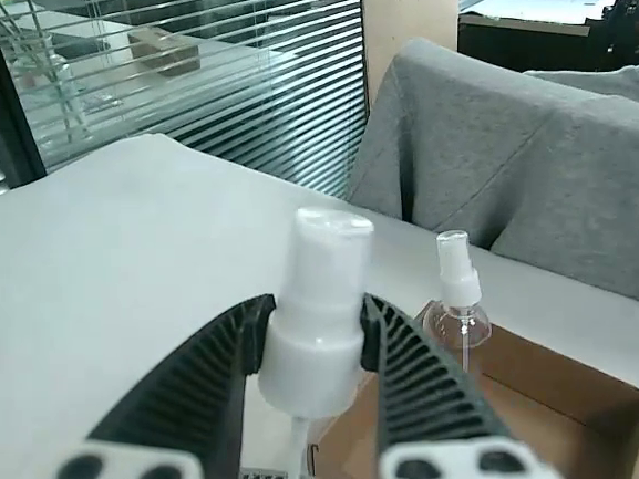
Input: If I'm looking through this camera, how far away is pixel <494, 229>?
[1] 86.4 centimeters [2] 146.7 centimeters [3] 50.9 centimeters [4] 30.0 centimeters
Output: 3
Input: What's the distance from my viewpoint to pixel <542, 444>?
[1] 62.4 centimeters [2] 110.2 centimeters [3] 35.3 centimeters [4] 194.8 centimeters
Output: 3
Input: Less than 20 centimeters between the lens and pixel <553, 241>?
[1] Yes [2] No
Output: 2
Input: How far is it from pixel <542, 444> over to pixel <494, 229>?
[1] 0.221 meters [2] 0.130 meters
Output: 1
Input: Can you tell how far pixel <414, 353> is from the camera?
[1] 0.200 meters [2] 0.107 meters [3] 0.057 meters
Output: 2
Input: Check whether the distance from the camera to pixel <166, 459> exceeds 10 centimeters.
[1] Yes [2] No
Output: 2
